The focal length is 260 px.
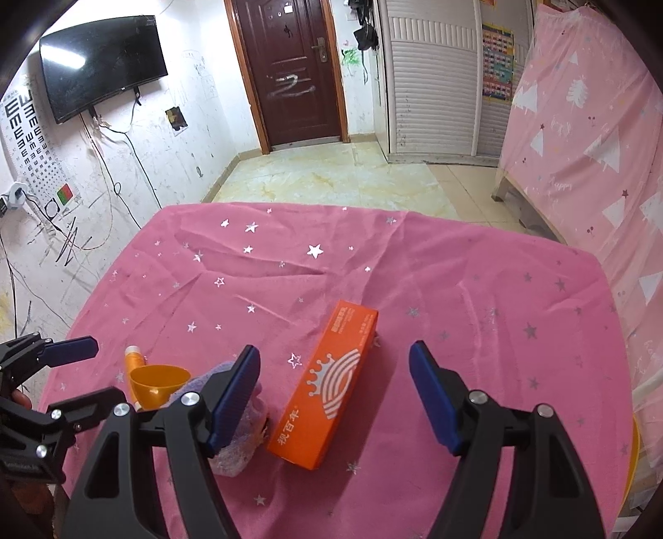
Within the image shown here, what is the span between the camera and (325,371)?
0.120 meters

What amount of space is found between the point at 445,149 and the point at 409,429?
2.230 metres

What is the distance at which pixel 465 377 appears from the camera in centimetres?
12.9

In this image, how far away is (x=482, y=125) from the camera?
60.67 inches

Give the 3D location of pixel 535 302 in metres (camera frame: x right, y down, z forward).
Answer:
(0.155, 0.014, 0.149)

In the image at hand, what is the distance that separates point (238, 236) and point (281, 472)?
0.682 ft

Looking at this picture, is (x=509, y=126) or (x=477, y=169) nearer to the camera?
(x=509, y=126)

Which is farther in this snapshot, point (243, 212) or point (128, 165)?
point (128, 165)

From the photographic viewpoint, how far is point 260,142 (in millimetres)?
2276

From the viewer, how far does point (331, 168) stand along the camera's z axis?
6.329 feet

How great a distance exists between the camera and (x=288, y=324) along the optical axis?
16.8cm

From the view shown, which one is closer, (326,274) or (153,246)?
(326,274)

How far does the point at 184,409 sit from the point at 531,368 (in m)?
0.187

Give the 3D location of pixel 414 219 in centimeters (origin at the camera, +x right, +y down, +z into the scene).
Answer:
(7.4, -5.8, 21.8)

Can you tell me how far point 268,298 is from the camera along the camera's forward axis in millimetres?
184

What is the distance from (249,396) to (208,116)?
248.3cm

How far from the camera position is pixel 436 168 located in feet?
5.882

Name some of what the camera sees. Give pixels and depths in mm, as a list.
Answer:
- orange carton [327, 387]: 114 mm
